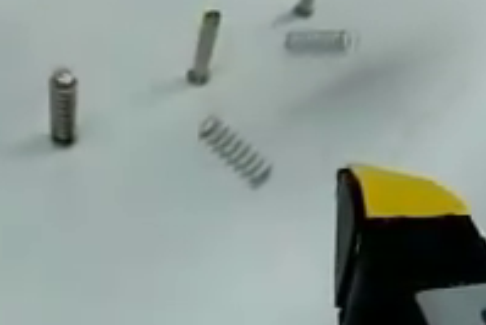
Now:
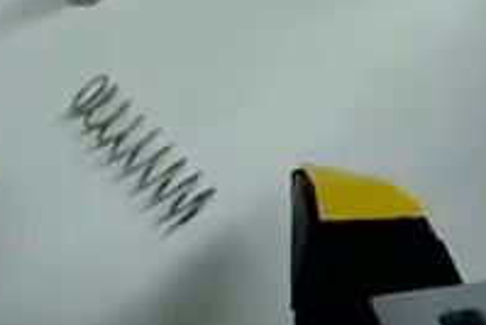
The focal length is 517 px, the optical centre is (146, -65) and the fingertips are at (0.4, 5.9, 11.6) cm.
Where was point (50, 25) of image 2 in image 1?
[181, 96]
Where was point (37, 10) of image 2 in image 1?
[172, 89]
